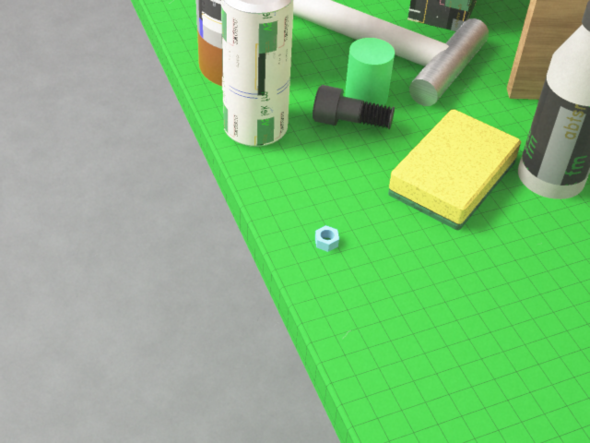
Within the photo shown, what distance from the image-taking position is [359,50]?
742mm

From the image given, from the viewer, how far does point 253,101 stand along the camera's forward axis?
686mm

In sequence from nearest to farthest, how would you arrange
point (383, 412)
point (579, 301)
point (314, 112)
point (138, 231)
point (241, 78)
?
point (383, 412), point (579, 301), point (241, 78), point (314, 112), point (138, 231)

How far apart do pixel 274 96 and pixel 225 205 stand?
1.015 metres

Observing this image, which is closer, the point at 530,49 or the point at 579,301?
the point at 579,301

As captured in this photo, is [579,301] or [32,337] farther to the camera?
[32,337]

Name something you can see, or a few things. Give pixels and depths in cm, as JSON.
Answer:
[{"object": "nut", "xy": [326, 243], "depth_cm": 64.5}, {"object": "cylinder", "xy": [370, 70], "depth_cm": 73.4}]

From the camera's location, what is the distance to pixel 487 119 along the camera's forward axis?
29.99 inches

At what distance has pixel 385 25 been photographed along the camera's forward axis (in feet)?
2.649

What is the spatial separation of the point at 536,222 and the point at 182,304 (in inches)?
36.97

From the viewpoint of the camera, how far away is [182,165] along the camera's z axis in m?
1.764

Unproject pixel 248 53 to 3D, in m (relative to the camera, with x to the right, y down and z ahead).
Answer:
(-0.034, -0.124, 0.654)

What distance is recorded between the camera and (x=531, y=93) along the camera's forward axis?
2.541ft

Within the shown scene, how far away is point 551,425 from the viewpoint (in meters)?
0.559

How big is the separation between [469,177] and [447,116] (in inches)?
2.81

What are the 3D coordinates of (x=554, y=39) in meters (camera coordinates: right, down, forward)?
(0.214, -0.150, 0.733)

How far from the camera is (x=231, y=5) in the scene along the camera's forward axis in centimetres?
63.2

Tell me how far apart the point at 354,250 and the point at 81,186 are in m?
1.156
